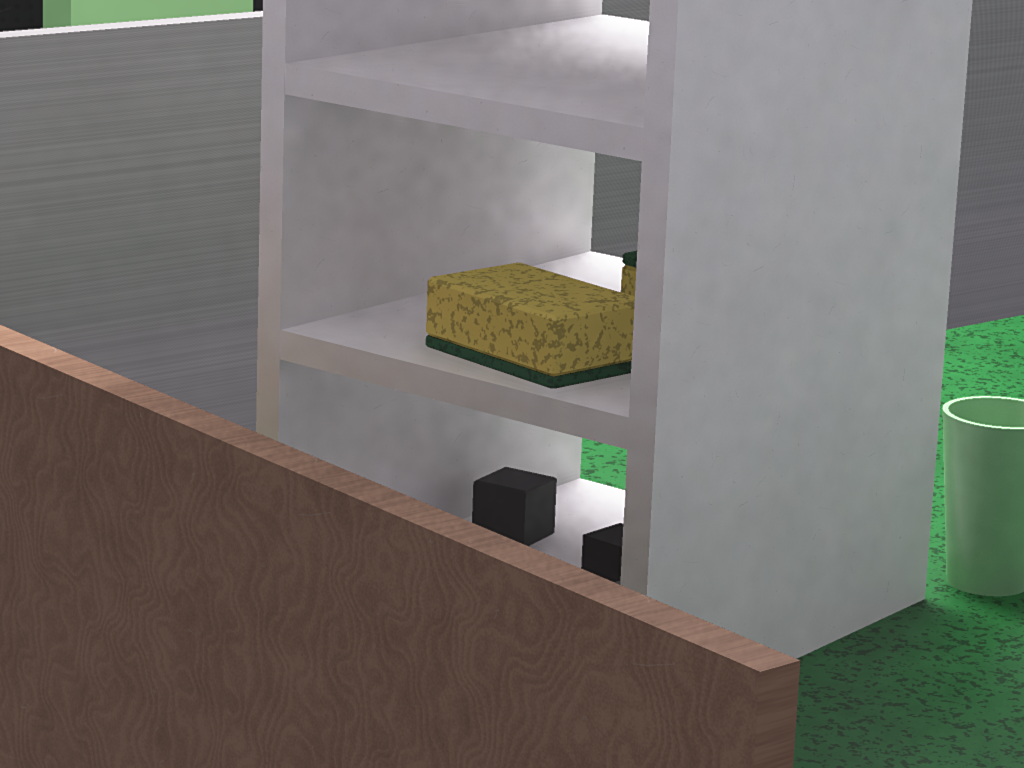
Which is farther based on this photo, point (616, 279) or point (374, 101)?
point (616, 279)

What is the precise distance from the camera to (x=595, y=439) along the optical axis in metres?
1.437

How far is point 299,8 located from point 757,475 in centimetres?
33.1

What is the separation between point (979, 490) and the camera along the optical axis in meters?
1.646

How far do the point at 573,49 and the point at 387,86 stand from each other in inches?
6.07

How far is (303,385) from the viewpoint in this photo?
1.578m

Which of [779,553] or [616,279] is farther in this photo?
[616,279]

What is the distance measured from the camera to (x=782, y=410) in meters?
1.499

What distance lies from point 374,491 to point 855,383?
391 millimetres

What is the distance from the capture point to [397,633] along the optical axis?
122.3 centimetres

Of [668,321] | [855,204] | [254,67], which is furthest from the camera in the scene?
[254,67]

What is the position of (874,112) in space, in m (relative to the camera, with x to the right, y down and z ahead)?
(0.184, -0.137, 1.512)

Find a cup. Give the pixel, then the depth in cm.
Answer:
(984,494), 164.5 cm

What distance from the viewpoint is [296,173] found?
1540mm

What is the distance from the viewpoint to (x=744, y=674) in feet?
3.490

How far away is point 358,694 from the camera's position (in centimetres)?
125.1

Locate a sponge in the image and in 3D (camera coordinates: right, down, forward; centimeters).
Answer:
[531, 324], at (1.0, -2.9, 146.7)

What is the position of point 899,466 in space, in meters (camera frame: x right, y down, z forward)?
(0.208, 0.044, 1.605)

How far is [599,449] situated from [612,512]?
0.589 ft
